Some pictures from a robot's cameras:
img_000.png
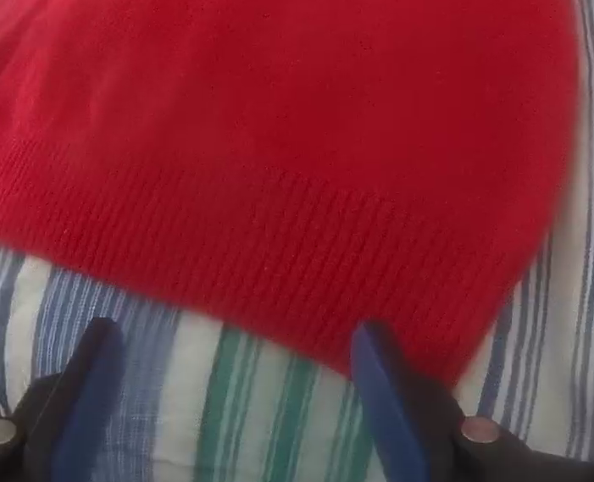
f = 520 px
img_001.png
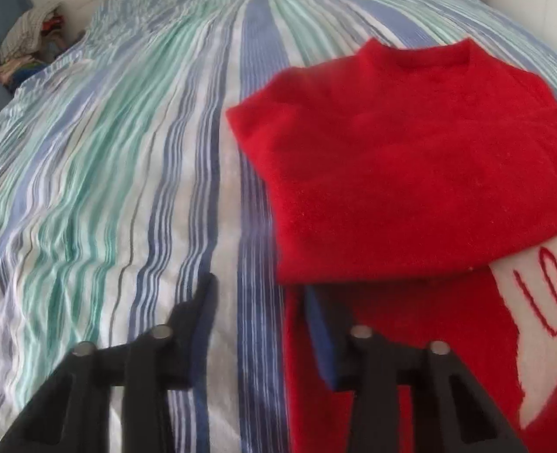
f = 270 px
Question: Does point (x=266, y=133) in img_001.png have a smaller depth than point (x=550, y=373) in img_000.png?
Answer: Nope.

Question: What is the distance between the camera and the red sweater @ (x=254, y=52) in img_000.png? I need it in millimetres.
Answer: Approx. 174mm.

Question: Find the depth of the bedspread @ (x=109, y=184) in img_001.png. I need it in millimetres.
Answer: Approx. 180mm.

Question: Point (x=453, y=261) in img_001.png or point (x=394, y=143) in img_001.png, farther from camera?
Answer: Point (x=394, y=143) in img_001.png.

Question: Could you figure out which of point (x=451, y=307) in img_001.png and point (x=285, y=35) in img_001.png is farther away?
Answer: Point (x=285, y=35) in img_001.png.

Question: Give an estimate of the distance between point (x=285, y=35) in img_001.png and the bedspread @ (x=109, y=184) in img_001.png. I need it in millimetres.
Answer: Approx. 278mm.

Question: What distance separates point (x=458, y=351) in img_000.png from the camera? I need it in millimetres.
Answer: Approx. 125mm.

